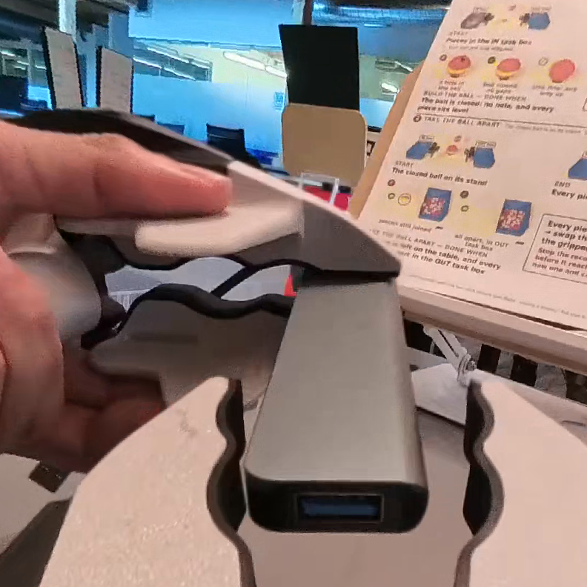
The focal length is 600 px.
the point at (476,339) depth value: 0.44 m
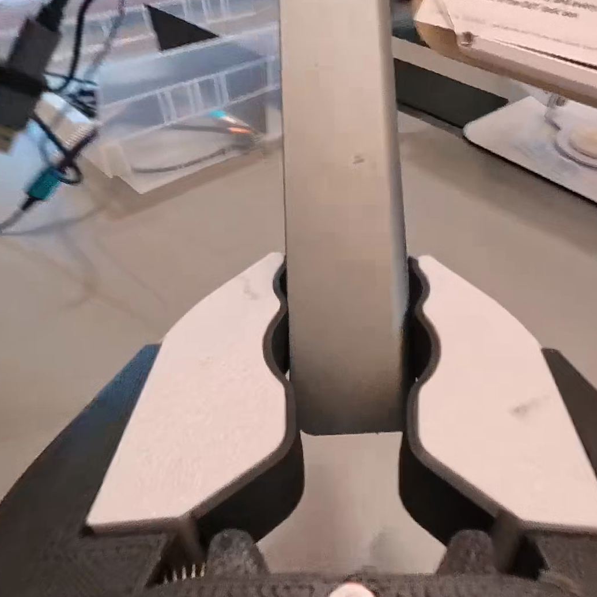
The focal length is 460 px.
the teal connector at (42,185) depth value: 0.34 m
